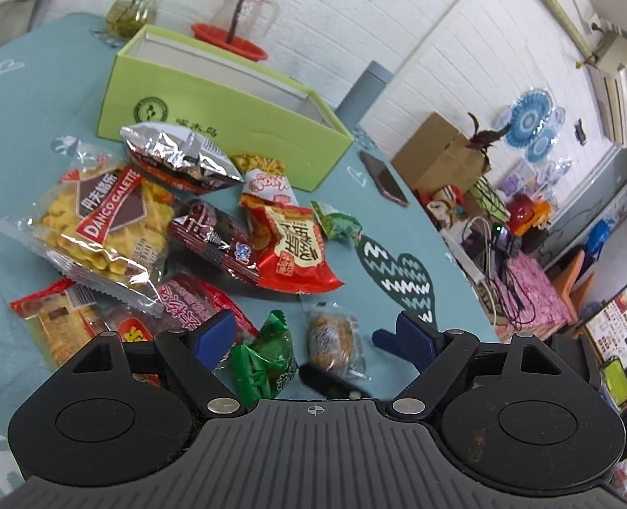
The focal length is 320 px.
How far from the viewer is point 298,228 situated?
0.284m

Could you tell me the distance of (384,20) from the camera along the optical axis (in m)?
0.657

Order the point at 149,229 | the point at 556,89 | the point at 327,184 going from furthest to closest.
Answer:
the point at 556,89, the point at 327,184, the point at 149,229

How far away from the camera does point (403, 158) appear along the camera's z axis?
3.328ft

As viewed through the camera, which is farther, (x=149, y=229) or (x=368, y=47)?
(x=368, y=47)

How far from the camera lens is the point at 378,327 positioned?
0.311 metres

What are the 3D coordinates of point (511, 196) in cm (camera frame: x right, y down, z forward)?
(106.2, -30.1, 143.4)

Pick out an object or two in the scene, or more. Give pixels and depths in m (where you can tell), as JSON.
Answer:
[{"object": "red bowl", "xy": [234, 47]}, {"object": "green candy packet", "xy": [267, 360], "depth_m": 0.177}, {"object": "green box", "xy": [212, 103], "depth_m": 0.269}, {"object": "Danco Galette bag", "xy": [98, 217], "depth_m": 0.145}, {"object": "silver bag", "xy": [178, 154], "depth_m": 0.192}, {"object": "red packet", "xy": [296, 246], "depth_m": 0.261}]

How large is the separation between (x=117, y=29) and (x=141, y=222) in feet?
1.792

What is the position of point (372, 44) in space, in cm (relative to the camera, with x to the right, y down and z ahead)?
(15.9, -57.1, 71.2)

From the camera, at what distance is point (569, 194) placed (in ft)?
5.355

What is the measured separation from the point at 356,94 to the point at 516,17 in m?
0.735

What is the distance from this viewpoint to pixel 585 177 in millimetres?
1533

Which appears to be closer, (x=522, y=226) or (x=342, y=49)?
(x=342, y=49)

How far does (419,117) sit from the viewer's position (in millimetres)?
943

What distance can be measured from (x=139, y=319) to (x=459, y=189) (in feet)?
3.645

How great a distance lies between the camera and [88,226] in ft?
0.444

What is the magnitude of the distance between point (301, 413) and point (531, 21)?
129.7 cm
